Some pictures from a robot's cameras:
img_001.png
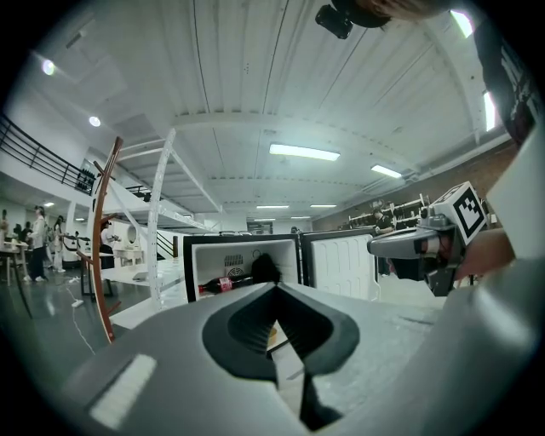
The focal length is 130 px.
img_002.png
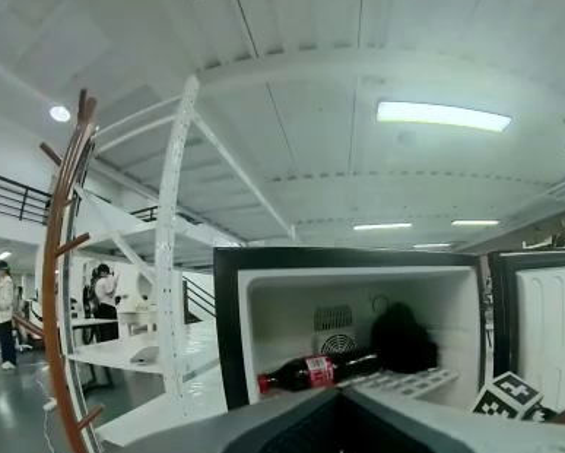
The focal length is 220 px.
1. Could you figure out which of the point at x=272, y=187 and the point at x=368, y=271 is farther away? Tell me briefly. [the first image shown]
The point at x=272, y=187, it's more distant.
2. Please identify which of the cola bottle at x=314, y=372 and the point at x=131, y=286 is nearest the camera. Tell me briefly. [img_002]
Going with the cola bottle at x=314, y=372.
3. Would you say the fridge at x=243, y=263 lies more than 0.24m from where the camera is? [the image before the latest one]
yes
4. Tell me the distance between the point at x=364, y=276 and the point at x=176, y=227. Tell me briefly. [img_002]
About 0.61m apart.
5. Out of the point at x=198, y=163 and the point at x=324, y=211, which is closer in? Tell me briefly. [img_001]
That's the point at x=198, y=163.
